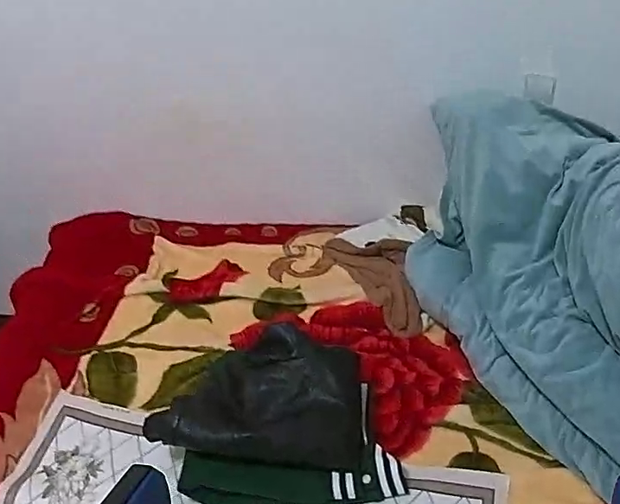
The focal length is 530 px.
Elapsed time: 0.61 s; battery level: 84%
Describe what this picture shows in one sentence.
A dark jacket lies on a floral blanket beside a bunched-up quilt, with a plain pale wall behind them.
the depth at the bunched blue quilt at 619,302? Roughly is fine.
About 28 inches.
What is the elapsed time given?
0.61 s
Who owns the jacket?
The photo can't tell.
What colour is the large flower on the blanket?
Red.
